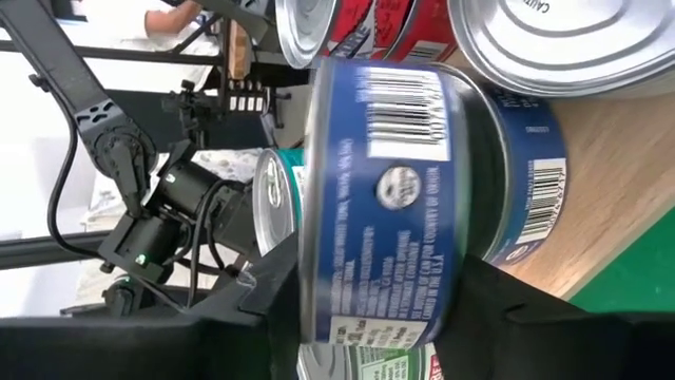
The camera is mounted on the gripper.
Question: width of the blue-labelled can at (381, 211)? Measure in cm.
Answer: Edge to edge, the blue-labelled can at (381, 211) spans 3.3 cm.

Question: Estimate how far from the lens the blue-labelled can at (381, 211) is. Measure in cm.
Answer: The estimated depth of the blue-labelled can at (381, 211) from the camera is 6.8 cm.

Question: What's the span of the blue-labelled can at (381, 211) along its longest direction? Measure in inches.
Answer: The actual length of the blue-labelled can at (381, 211) is close to 2.6 in.

